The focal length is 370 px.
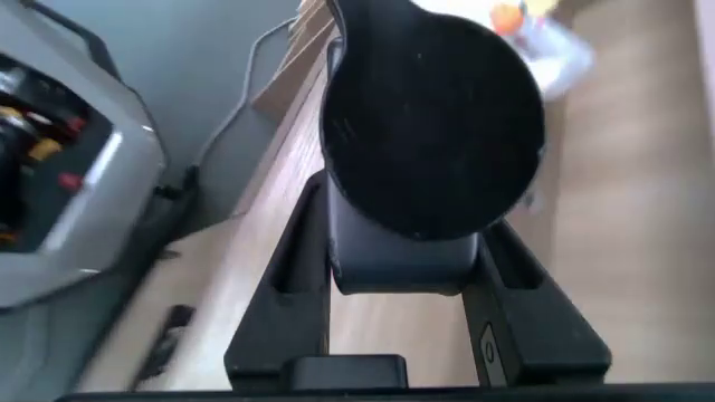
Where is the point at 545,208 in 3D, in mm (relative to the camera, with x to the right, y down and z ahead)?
(325, 15, 615)

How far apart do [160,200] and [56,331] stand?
35.0cm

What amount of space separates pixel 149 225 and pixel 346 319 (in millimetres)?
739

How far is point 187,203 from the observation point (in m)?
0.948

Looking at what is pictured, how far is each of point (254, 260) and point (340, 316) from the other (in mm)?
97

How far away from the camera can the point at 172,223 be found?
3.008 ft

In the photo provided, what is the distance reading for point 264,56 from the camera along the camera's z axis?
3.909 ft

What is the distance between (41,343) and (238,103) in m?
0.749

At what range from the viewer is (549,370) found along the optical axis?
6.6 centimetres

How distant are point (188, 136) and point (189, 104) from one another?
9.5cm

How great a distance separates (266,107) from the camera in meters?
1.078

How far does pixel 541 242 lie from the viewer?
587 mm

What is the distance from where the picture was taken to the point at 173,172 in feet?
3.113

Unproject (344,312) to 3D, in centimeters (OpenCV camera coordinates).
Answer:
(-0.9, 10.8, 34.8)

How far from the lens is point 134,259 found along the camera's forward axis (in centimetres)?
86.1

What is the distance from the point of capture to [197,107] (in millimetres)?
1015

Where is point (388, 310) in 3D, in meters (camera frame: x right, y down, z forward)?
(0.035, 0.116, 0.379)
